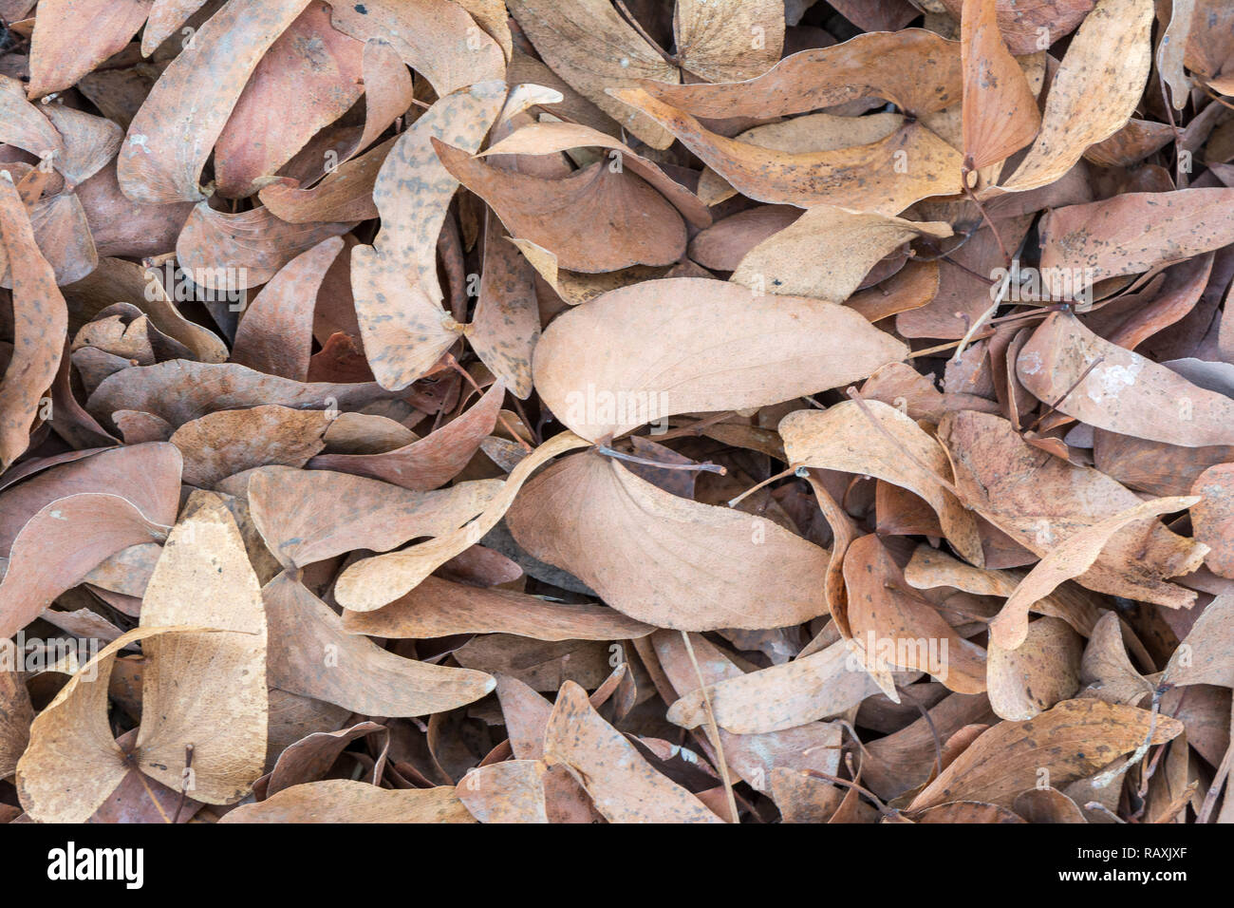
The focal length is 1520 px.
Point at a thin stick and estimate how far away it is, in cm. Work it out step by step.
Position in the image: (712, 729)
Opposite edges: (682, 630), (737, 821)
Apparent span = √((737 - 682)² + (821 - 630)²) = 199 px
True span ≈ 3.8 cm
Distance from the camera = focal length · true span / apparent span = 1520 · 3.8 / 199 = 29.0 cm
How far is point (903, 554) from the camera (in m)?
0.30
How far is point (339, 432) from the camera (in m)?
0.30
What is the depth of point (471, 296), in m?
0.31
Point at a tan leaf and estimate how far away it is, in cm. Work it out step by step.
Position in the image: (696, 352)
Opposite edges: (533, 370), (896, 341)
Apparent span = √((896 - 533)² + (370 - 341)²) = 364 px
True span ≈ 6.9 cm
Distance from the camera = focal length · true span / apparent span = 1520 · 6.9 / 364 = 28.8 cm
